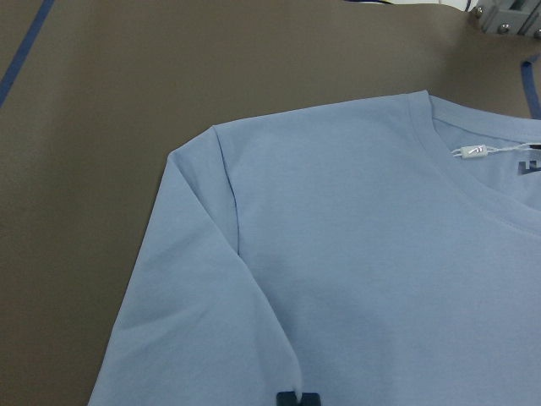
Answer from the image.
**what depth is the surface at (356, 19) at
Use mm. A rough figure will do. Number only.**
340

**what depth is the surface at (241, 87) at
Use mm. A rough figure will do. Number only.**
298

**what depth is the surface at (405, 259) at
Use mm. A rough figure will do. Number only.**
240

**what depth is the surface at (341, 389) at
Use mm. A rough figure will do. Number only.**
203

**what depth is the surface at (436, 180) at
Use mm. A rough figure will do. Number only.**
268

